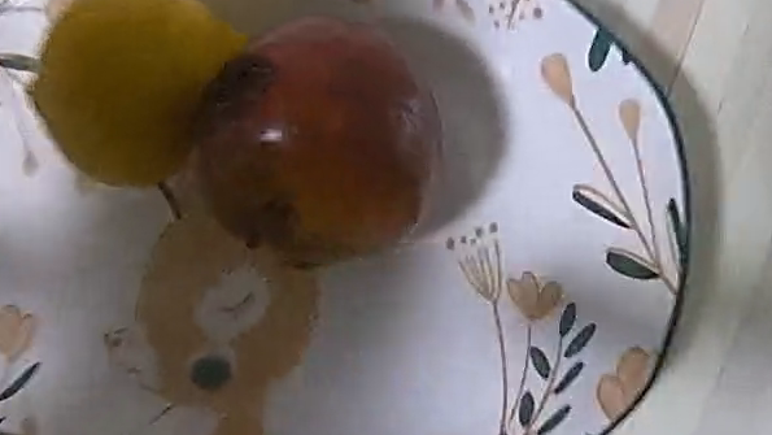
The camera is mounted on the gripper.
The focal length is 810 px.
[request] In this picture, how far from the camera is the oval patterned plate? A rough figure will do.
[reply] 9 in
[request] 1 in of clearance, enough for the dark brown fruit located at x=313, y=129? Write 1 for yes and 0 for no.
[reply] 0
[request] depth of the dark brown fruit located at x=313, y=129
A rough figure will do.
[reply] 7 in
